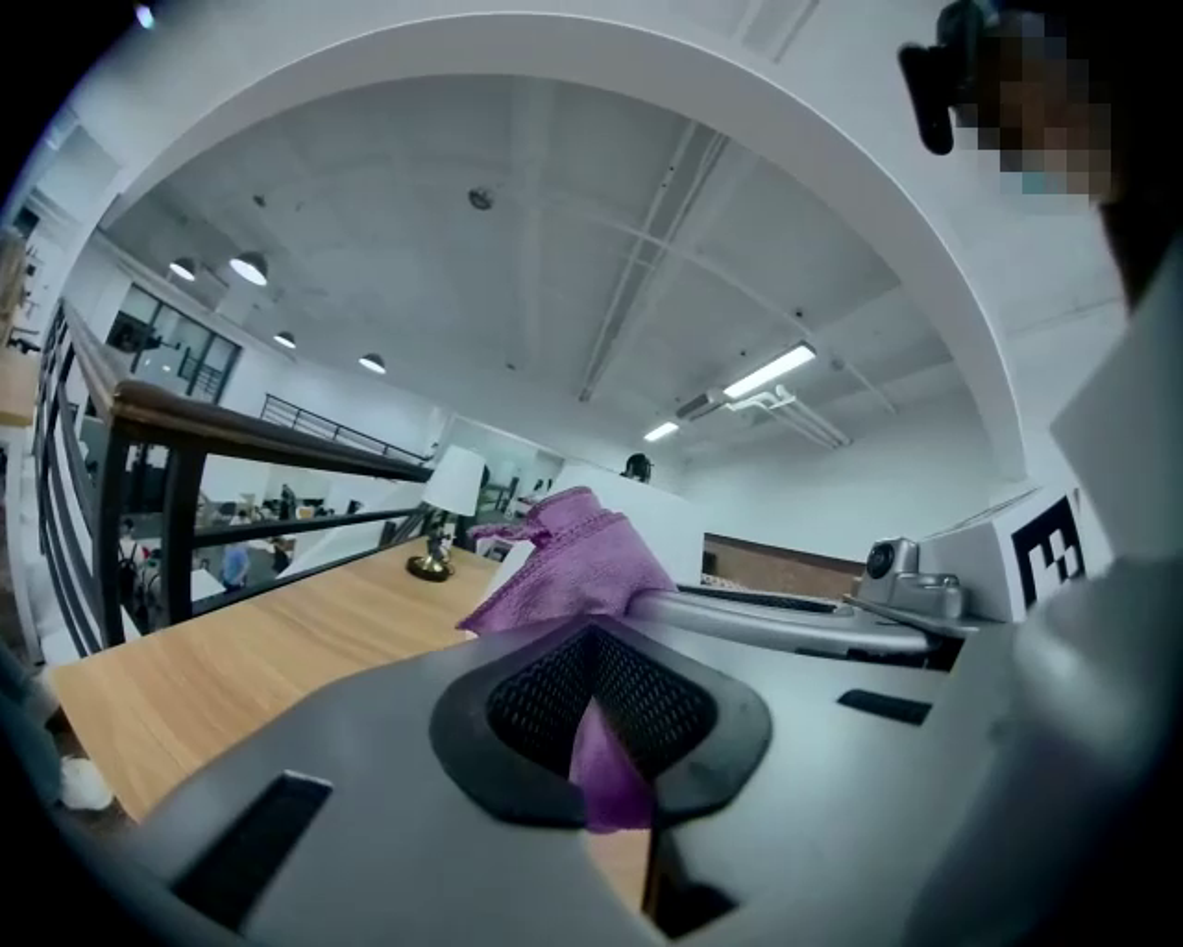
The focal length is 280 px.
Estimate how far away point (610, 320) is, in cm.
351.0
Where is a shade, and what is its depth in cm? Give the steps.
Position in the image: (453, 489)
Edges: (434, 473), (480, 488)
Span in pixels = √((480 − 434)² + (488 − 473)²) = 48 px
Actual span ≈ 13.4 cm
Depth = focal length × actual span ÷ span in pixels = 280 × 13.4 ÷ 48 = 78.2 cm
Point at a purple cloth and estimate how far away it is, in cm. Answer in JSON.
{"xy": [588, 563], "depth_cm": 11.5}
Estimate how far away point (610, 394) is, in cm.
559.5
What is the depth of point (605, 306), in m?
3.320
